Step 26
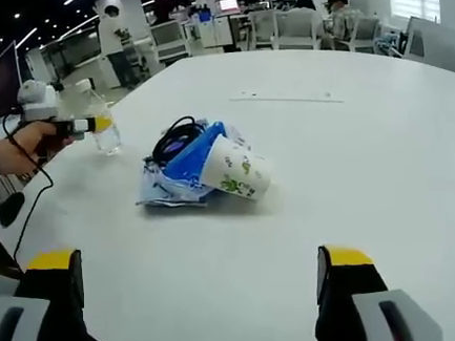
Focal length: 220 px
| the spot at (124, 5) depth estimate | 4020 mm |
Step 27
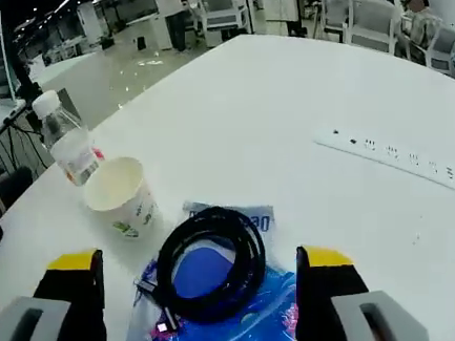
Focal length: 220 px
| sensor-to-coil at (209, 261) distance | 201 mm |
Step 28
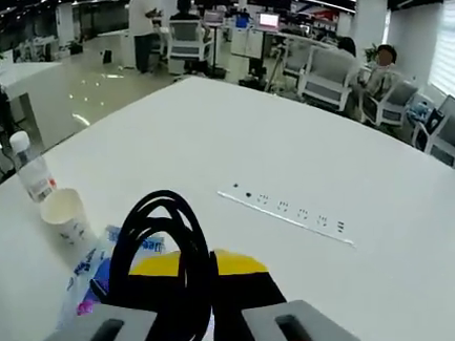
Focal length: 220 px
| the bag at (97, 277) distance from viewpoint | 250 mm |
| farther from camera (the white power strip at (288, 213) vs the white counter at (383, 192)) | The white counter |
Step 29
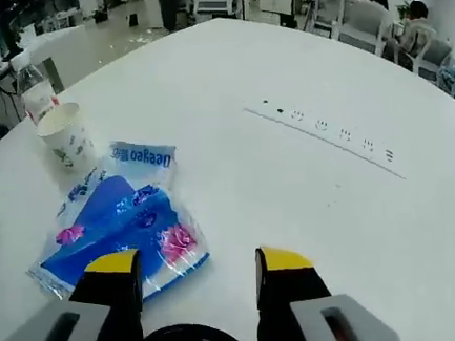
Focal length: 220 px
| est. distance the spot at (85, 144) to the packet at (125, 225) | 139 mm |
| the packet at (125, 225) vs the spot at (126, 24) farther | The spot at (126, 24) |
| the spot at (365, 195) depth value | 245 mm |
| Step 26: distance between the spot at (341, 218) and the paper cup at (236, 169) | 147 mm |
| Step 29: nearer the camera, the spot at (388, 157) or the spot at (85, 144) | The spot at (85, 144) |
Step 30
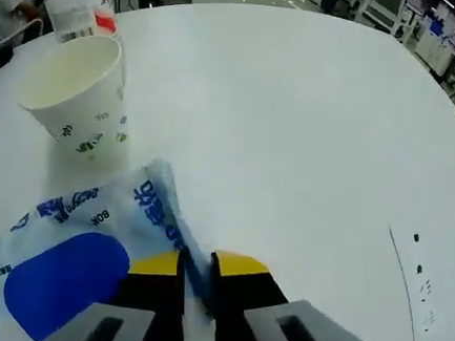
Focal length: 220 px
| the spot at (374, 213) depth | 165 mm |
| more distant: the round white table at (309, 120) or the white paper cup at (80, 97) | The round white table |
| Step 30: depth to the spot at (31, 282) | 91 mm |
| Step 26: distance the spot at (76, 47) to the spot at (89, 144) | 5768 mm |
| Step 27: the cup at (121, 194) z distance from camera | 192 mm |
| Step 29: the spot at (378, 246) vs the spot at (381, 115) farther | The spot at (381, 115) |
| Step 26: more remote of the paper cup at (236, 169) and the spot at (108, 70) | The spot at (108, 70) |
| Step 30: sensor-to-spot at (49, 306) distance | 87 mm |
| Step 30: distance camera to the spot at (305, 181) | 171 mm |
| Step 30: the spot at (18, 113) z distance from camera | 164 mm |
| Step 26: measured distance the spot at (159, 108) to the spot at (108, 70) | 3907 mm |
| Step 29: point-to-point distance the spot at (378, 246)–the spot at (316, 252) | 83 mm |
